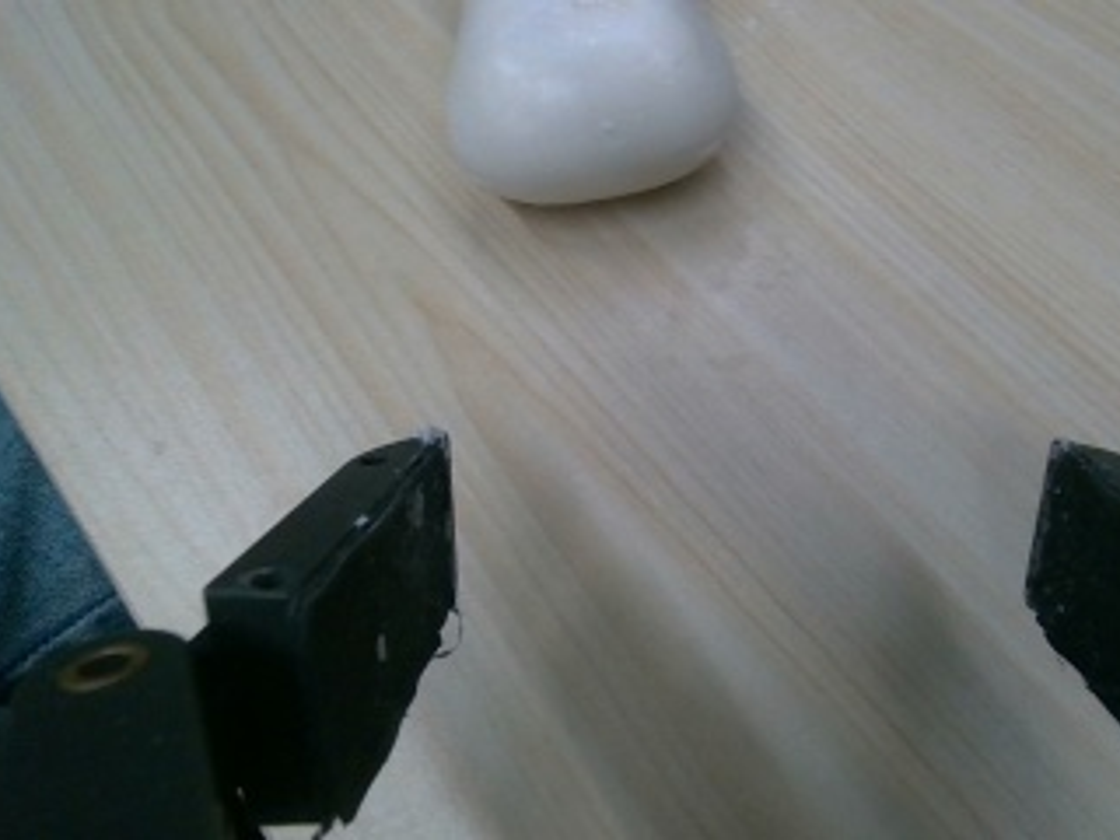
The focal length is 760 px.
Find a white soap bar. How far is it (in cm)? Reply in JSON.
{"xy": [593, 96], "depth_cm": 12.7}
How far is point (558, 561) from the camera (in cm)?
12.6
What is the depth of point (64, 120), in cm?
16.1
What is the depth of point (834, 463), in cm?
13.0
